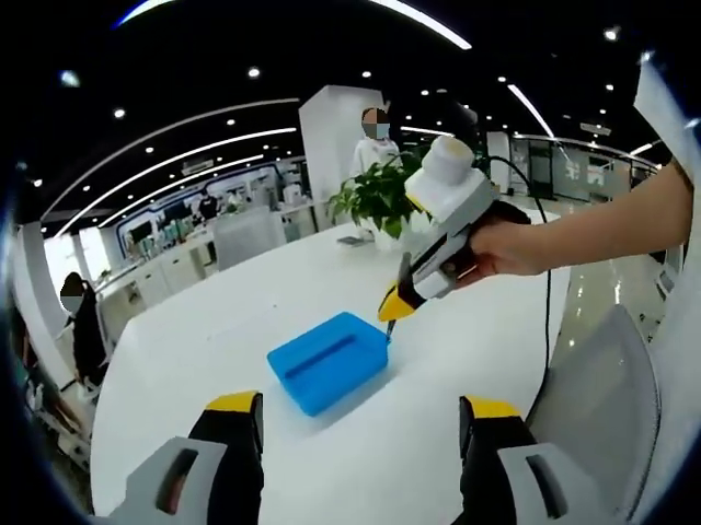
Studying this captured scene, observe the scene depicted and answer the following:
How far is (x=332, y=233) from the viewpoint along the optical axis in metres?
1.147

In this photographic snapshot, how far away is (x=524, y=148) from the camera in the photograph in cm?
392.8

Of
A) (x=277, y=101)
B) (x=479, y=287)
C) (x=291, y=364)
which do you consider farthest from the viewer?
(x=277, y=101)

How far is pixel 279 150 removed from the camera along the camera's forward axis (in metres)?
4.586

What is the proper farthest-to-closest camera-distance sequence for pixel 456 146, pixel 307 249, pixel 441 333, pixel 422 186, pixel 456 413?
pixel 307 249
pixel 441 333
pixel 456 413
pixel 422 186
pixel 456 146

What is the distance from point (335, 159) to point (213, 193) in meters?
3.266

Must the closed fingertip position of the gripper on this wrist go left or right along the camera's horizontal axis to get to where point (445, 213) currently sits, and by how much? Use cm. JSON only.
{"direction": "right", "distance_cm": 6.7}

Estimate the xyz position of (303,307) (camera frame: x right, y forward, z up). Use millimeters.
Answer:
(-147, 561, -61)

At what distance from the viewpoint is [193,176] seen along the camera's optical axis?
371.2 centimetres

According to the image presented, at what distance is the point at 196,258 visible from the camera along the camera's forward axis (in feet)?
7.309

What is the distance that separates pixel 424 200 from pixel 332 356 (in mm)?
307

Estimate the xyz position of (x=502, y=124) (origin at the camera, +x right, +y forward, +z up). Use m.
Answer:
(3.156, 3.611, 3.629)

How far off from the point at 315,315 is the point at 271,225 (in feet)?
4.433

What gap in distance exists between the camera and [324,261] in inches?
32.28

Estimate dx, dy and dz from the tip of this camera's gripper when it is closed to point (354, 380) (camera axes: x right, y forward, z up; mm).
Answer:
(-17, 205, -84)

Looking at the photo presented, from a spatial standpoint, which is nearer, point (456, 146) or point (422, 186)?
point (456, 146)

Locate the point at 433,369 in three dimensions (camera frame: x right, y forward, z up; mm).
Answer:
(111, 338, -136)

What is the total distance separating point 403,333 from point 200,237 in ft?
9.756

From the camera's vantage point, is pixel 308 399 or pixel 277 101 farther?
pixel 277 101

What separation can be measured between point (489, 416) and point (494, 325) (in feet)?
1.242

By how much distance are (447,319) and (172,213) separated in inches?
218.64

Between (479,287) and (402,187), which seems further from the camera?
(402,187)

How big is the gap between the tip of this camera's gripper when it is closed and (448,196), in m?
0.163

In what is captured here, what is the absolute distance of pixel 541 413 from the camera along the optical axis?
21.1 centimetres

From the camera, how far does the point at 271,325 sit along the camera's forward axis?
512mm

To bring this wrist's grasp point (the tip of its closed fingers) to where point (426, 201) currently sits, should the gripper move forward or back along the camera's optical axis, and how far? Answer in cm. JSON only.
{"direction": "forward", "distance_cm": 7.7}

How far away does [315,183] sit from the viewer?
129.88 inches
